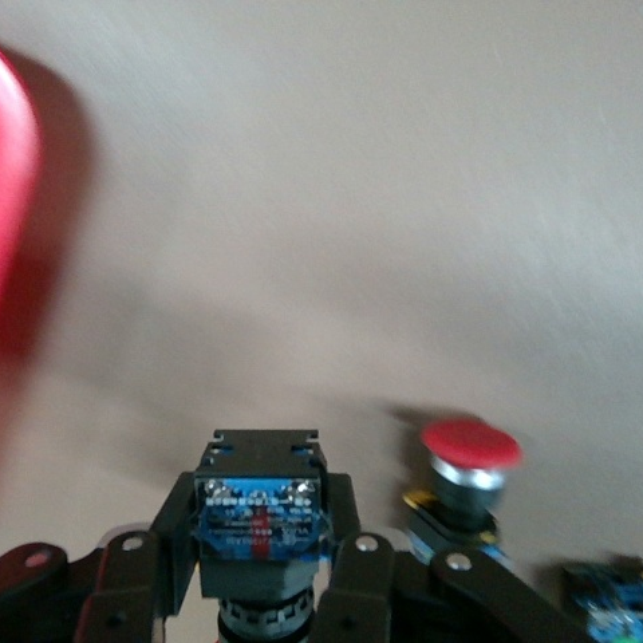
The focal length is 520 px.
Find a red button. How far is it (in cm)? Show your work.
Pixel: (466, 442)
Endpoints: (423, 443), (517, 443)
Size in the image = 517 − 423 = 94 px
True size ≈ 4.1 cm
Depth = focal length × true size ÷ size in the image = 520 × 4.1 ÷ 94 = 22.7 cm
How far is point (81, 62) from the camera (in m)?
0.20
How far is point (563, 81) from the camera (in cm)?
19.4
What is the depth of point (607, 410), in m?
0.23
